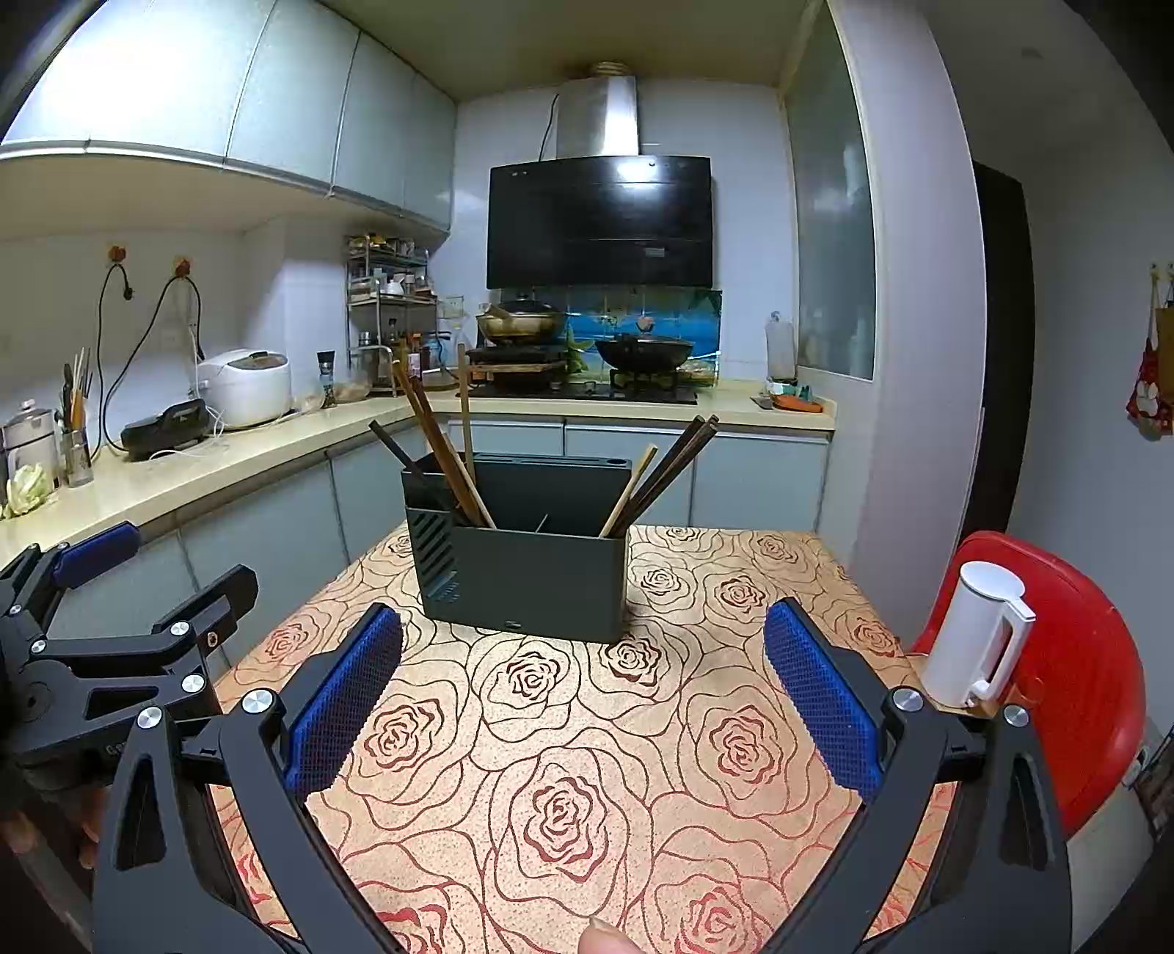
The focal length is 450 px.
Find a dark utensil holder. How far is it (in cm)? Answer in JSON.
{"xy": [560, 581], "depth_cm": 40.1}
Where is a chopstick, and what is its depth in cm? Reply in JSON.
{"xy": [633, 478], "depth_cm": 35.7}
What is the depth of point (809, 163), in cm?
112.1
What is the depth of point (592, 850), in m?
0.205
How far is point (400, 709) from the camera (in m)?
0.317
